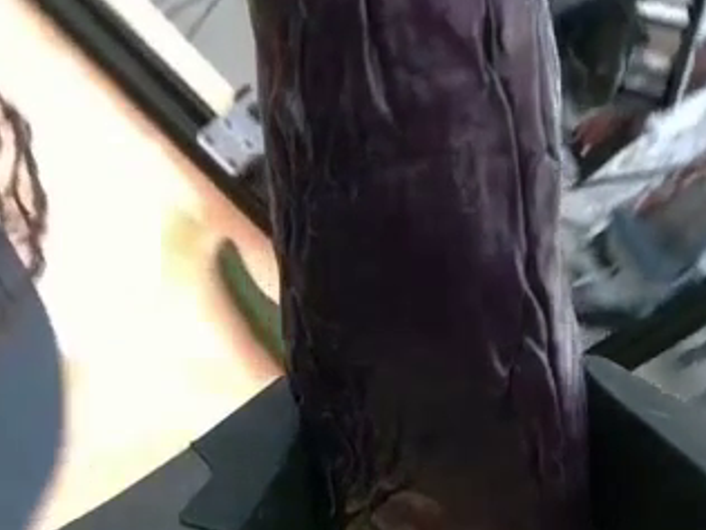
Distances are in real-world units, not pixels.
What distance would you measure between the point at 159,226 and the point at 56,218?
0.096 m

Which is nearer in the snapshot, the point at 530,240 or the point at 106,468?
the point at 530,240

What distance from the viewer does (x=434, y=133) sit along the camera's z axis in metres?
0.071

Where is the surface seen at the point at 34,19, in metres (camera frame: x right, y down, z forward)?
(-0.280, -0.216, 0.645)

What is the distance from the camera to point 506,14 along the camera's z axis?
7.1cm

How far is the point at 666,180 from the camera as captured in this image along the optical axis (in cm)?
438.6

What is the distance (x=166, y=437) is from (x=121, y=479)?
0.051 meters

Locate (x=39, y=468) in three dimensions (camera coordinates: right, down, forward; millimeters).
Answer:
(-175, 113, 409)

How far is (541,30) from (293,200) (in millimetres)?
31

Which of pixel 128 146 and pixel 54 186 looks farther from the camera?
pixel 128 146

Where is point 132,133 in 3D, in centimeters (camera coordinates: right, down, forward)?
(-19.8, -11.9, 66.1)

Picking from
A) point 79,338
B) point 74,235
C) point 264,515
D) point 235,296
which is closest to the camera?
point 264,515

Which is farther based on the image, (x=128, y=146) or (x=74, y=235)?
(x=128, y=146)

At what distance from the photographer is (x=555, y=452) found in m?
0.080

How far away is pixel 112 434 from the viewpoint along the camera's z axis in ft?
1.513

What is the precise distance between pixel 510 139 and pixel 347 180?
0.056 feet

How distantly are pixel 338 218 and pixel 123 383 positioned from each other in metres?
0.450

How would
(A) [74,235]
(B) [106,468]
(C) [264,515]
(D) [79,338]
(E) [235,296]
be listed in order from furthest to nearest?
(E) [235,296], (A) [74,235], (D) [79,338], (B) [106,468], (C) [264,515]

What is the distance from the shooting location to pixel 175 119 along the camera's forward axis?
0.698 metres

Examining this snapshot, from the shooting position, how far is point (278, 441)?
7.8 cm

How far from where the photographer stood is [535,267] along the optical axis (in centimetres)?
7.6

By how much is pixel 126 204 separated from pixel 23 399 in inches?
8.38

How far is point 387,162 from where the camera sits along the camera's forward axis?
7.3 cm
